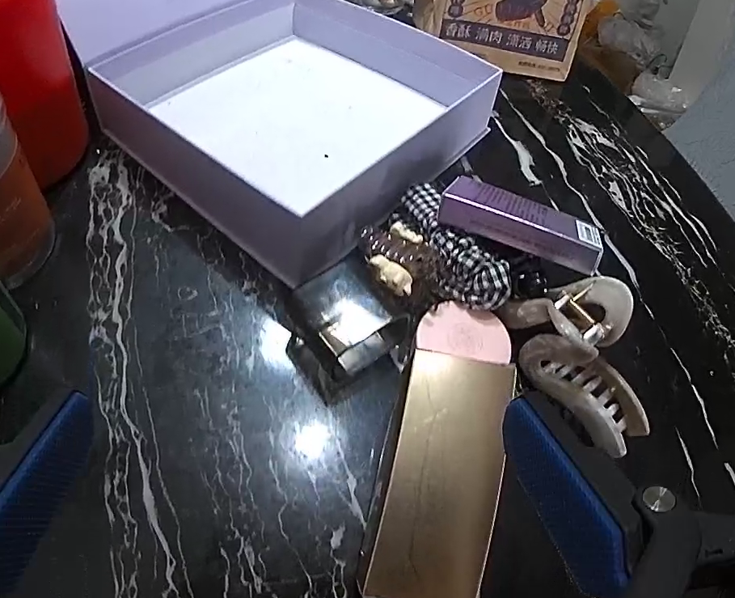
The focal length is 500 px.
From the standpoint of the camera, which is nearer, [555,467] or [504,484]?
[555,467]

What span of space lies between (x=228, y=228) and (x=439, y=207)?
0.404ft

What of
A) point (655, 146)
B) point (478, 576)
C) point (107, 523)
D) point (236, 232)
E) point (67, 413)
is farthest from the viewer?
point (655, 146)

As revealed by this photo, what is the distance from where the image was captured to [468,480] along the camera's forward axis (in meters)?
0.179

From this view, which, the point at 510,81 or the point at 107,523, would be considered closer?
the point at 107,523

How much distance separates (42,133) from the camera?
0.852 feet

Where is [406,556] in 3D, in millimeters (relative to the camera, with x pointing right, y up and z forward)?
(17, -95, 167)

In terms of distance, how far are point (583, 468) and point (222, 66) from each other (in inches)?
16.56

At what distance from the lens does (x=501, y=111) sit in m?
0.404

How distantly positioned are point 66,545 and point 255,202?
0.194 metres

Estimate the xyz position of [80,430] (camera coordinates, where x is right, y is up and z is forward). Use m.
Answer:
(-0.063, -0.031, 0.095)

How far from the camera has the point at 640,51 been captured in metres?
1.581

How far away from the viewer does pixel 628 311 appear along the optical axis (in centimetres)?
22.1

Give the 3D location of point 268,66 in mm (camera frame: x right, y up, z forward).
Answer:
(-83, 203, 396)

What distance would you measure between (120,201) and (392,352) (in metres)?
0.202

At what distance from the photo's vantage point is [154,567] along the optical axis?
0.181m

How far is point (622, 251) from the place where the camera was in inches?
12.83

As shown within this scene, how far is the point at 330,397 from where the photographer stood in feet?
0.794

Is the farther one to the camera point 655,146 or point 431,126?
point 655,146

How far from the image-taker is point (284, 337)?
25.7 centimetres

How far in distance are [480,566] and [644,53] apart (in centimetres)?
205.8

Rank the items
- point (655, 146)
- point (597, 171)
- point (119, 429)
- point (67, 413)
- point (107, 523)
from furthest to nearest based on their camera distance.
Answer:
1. point (655, 146)
2. point (597, 171)
3. point (119, 429)
4. point (107, 523)
5. point (67, 413)

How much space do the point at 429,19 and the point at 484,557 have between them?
0.448m
